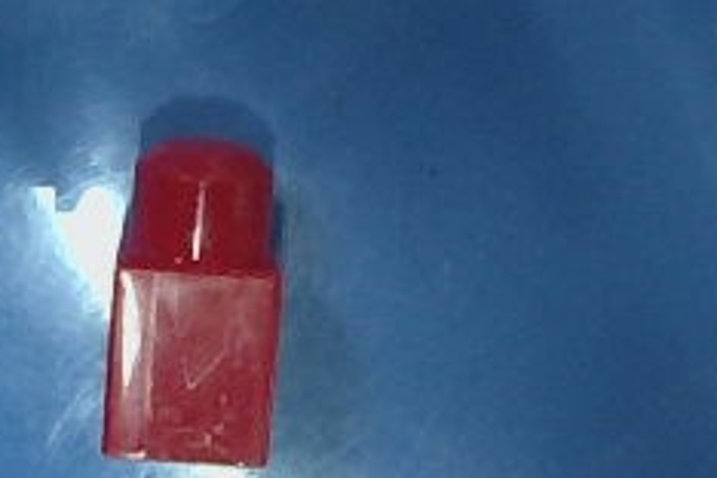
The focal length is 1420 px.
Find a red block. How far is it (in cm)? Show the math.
Position in the image: (194, 320)
Endpoints: (185, 460), (210, 142)
Size in pixels = √((210 − 185)² + (460 − 142)²) = 319 px
Real size ≈ 5.9 cm
Depth = focal length × real size ÷ size in pixels = 1420 × 5.9 ÷ 319 = 26.3 cm
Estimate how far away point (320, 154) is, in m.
0.281
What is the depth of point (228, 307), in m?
0.256
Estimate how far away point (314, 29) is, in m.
0.276
